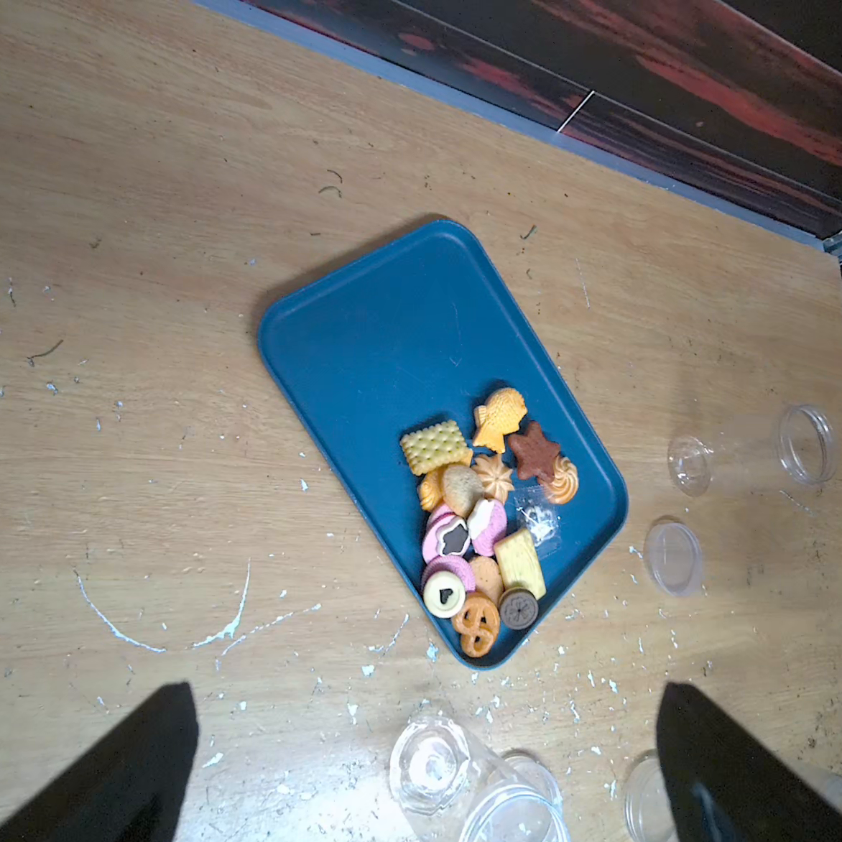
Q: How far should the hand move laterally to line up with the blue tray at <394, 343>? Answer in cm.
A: 1.9 cm left
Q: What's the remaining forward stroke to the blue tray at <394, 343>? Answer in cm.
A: 32.3 cm
